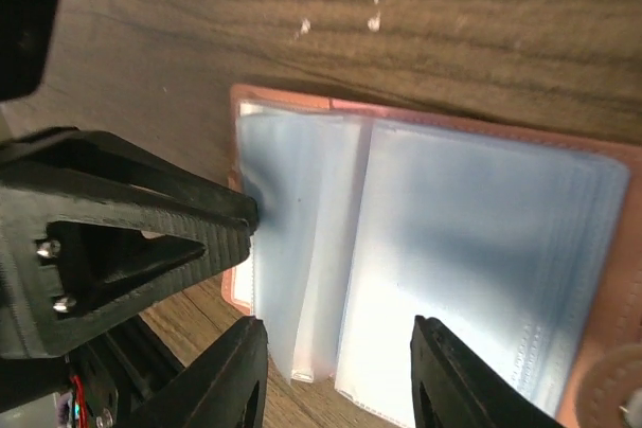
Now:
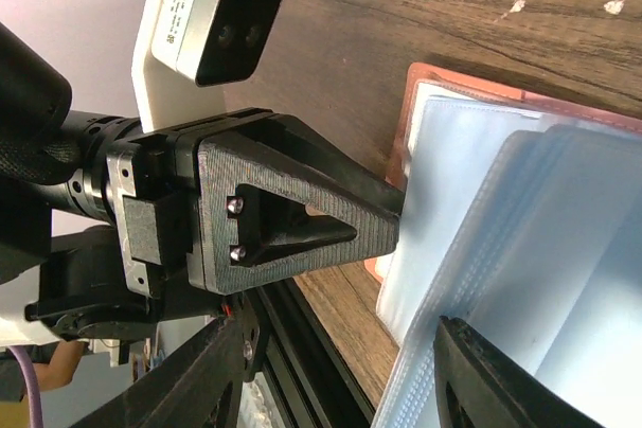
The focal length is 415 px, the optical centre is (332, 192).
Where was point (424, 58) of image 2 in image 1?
[238, 80]
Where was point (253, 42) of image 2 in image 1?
moved
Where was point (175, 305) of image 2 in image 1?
[3, 394]
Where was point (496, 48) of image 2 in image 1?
[295, 65]
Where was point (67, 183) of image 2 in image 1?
out of view
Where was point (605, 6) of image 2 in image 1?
[368, 24]
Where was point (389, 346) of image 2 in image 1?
hidden
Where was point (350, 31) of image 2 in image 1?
[166, 60]
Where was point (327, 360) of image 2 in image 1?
hidden
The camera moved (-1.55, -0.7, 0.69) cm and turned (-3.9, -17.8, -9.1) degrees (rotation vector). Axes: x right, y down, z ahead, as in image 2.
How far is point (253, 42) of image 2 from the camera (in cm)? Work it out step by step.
Same point in image 1: it moved, so can't triangulate
Depth ≈ 16.2 cm
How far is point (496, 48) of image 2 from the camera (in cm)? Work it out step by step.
Same point in image 1: (295, 65)
Lens distortion: small
Without the rotation = (295, 65) rotated by (3.9, 17.8, 9.1) degrees = (450, 35)
Parallax in x = 450 - 496 = -46 px
Pixels from centre = 450 - 332 = 118 px
Depth = (focal length · move right - pixels from centre · move ahead) / parallax = (415 · (-1.55) - 118 · 0.69) / (-46) = (-643.25 - 81.42) / (-46) = -724.67 / (-46) = 15.8 cm
